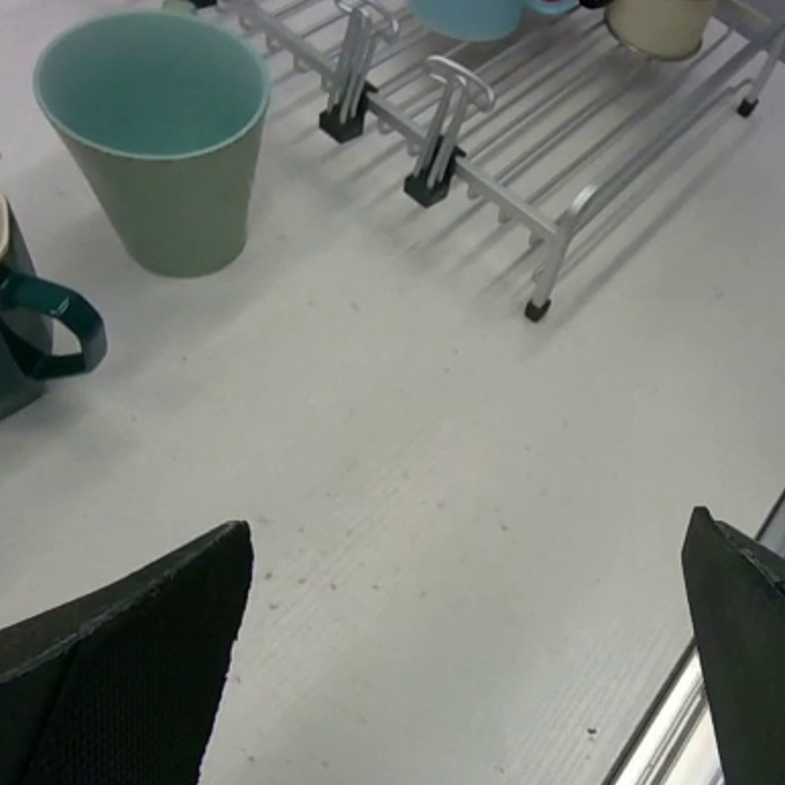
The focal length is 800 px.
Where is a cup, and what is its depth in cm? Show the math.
Position in the image: (153, 96)
Edge pixels: (91, 182), (266, 76)
Apparent size = √((266 - 91)² + (182 - 76)²) = 205 px
Physical size ≈ 10.1 cm
Depth = focal length · physical size / apparent size = 800 · 10.1 / 205 = 39.4 cm
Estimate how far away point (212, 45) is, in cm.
41.4
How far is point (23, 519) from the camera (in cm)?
37.9
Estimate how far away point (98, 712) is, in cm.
9.1
